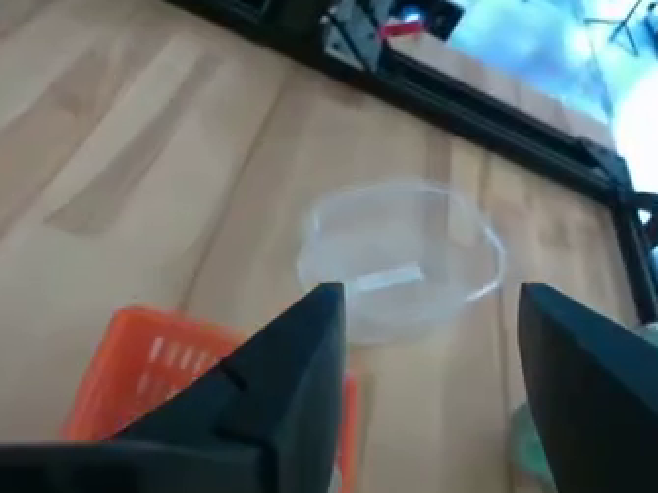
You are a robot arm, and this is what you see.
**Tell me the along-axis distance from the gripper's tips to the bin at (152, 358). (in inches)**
5.8 in.

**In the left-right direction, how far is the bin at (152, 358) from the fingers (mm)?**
My estimate is 114 mm to the left.

